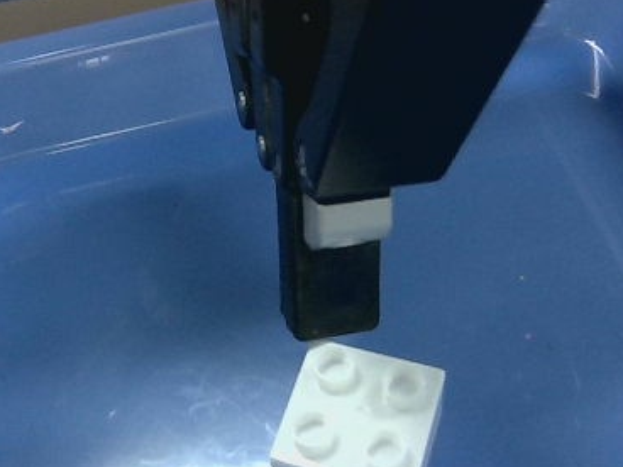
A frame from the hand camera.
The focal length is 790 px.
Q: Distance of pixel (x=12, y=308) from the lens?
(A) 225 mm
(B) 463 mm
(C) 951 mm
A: (A)
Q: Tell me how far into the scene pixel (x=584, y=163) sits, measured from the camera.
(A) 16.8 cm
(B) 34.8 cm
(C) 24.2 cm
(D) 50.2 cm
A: (C)
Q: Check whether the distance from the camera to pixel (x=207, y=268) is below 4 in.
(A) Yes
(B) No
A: (B)
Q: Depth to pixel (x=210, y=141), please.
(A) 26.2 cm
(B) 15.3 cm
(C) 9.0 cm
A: (A)
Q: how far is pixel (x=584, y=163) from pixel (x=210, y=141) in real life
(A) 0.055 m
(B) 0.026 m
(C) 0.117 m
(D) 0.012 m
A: (C)
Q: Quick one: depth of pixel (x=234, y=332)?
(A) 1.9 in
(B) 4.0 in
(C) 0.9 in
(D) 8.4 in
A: (D)
